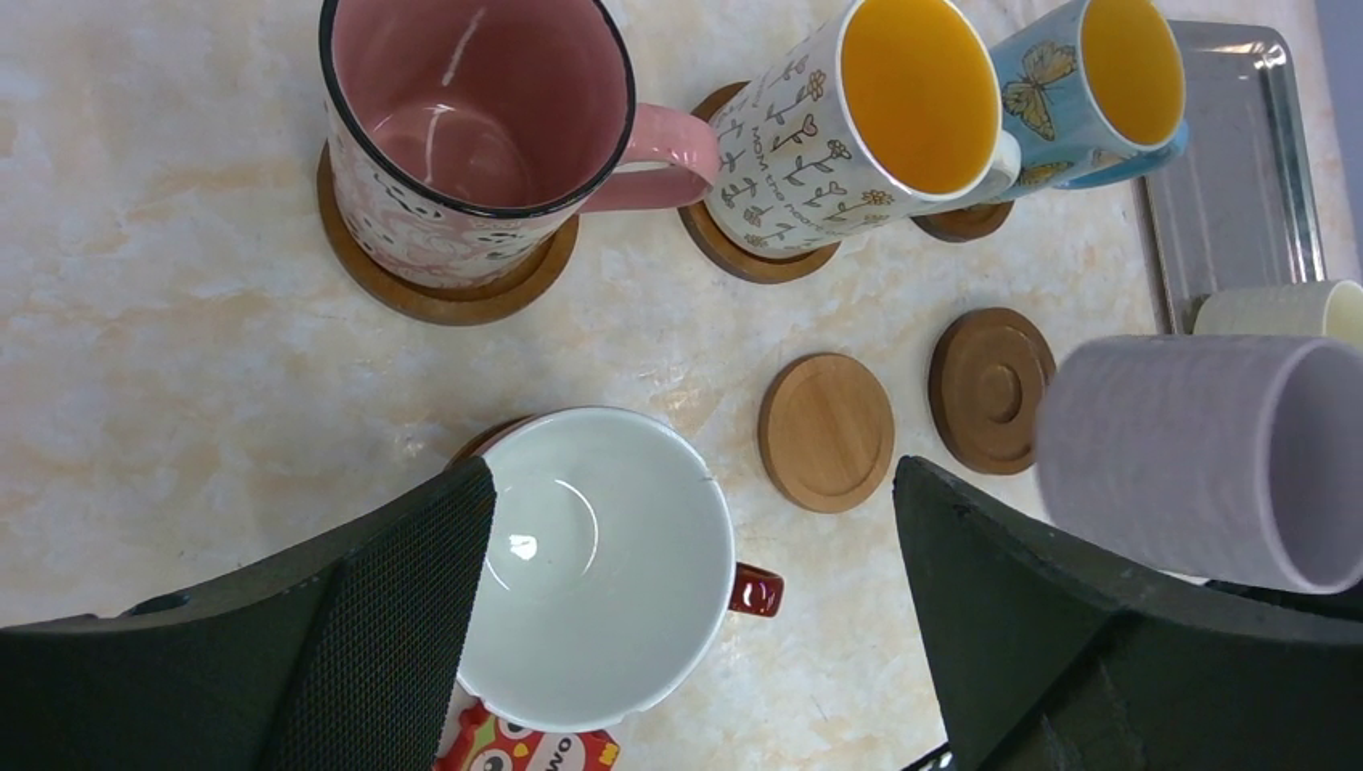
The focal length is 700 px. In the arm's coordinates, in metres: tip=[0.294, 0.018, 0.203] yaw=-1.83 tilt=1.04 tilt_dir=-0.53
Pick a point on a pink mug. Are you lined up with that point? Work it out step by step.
Pink mug: at (489, 121)
Spot straight below the gripper: (536, 469)
Gap right in the image ≈ -0.026 m
Gap up in the image ≈ 0.149 m
Image right, in the arm's axes = (cos(yaw), sin(yaw)) = (cos(-1.83), sin(-1.83)) = (-0.256, -0.967)
Image up, in the arm's axes = (-sin(yaw), cos(yaw)) = (0.967, -0.256)
Move = gap right * image right + gap up * image up = -0.026 * (-0.256, -0.967) + 0.149 * (0.967, -0.256) = (0.151, -0.013) m
Goal = tip + move = (0.294, 0.018) + (0.151, -0.013) = (0.445, 0.005) m
Distance to move = sqrt(0.151^2 + (-0.013)^2) = 0.152 m
Lined up (within 0.02 m)? 0.152 >= 0.02, so no
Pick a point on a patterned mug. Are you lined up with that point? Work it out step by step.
Patterned mug: at (807, 196)
Spot straight below the gripper: (536, 469)
Gap right in the image ≈ 0.099 m
Gap up in the image ≈ 0.115 m
Image right, in the arm's axes = (cos(yaw), sin(yaw)) = (cos(-1.83), sin(-1.83)) = (-0.256, -0.967)
Image up, in the arm's axes = (-sin(yaw), cos(yaw)) = (0.967, -0.256)
Move = gap right * image right + gap up * image up = 0.099 * (-0.256, -0.967) + 0.115 * (0.967, -0.256) = (0.086, -0.125) m
Goal = tip + move = (0.294, 0.018) + (0.086, -0.125) = (0.380, -0.107) m
Distance to move = sqrt(0.086^2 + (-0.125)^2) = 0.152 m
Lined up (within 0.02 m)? 0.152 >= 0.02, so no
